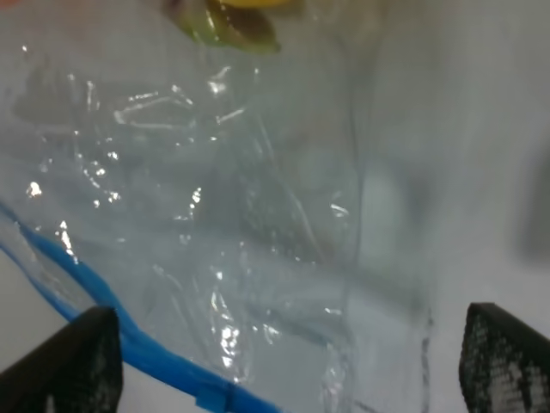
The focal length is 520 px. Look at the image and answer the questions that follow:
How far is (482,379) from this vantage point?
0.358 feet

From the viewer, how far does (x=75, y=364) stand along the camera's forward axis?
3.71 inches

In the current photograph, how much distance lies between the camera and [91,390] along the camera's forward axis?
10.2 cm

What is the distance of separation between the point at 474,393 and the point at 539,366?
0.090 ft

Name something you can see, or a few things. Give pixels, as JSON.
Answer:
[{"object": "strip", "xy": [129, 343]}, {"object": "bag", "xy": [250, 215]}]

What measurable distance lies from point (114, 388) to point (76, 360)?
0.072ft

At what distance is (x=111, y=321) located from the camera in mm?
111

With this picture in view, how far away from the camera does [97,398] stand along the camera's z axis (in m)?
0.104

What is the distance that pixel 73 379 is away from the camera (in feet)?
0.307

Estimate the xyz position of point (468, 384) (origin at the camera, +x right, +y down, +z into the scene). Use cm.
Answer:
(4.4, 3.9, 11.7)

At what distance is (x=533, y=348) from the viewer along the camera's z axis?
0.095 m

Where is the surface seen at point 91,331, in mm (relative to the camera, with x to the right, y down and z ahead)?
(-36, 24, 102)

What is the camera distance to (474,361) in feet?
0.371
